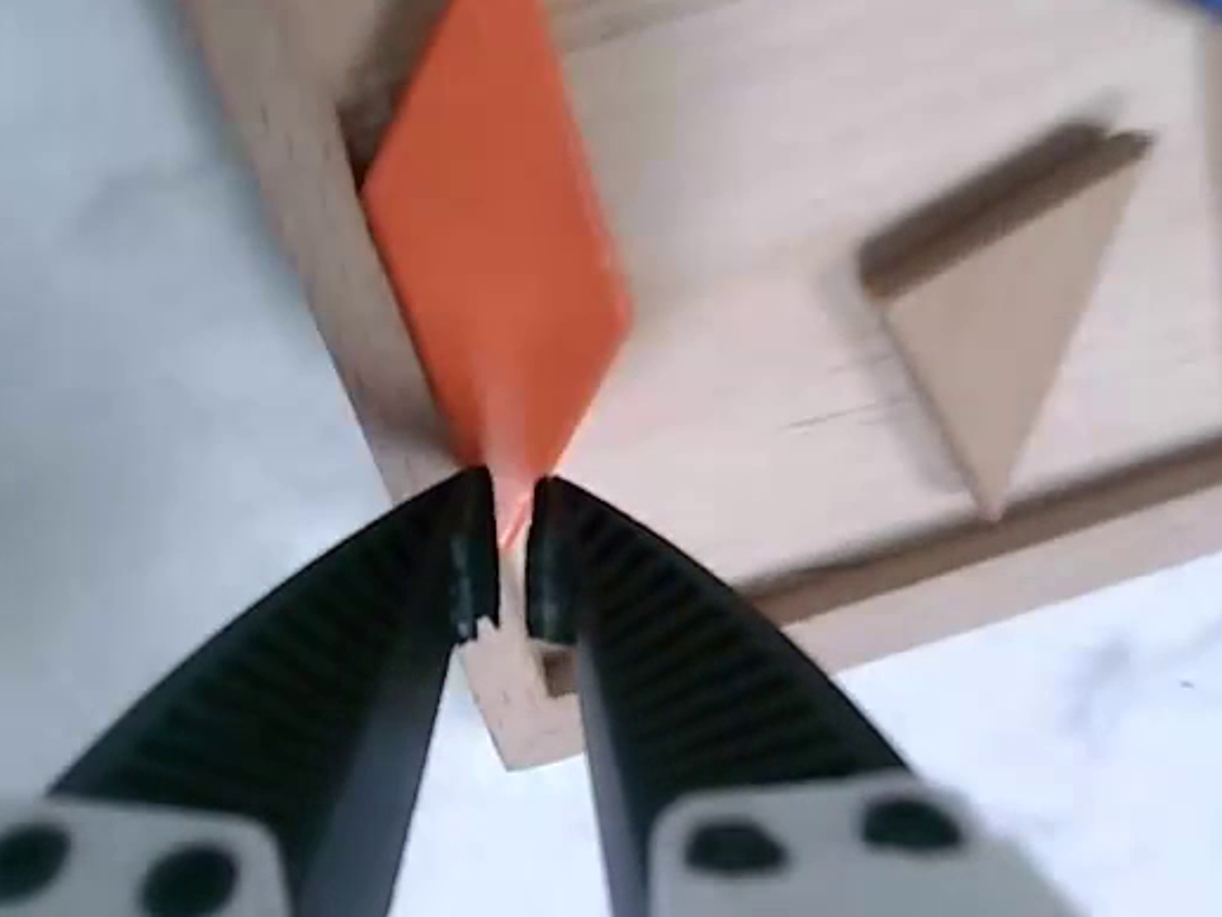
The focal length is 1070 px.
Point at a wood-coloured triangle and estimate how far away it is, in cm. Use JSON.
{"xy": [984, 303], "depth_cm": 13.1}
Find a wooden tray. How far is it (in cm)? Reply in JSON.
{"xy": [811, 24], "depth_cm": 12.6}
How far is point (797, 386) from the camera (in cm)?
13.9
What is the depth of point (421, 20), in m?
0.123
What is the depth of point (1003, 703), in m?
0.158
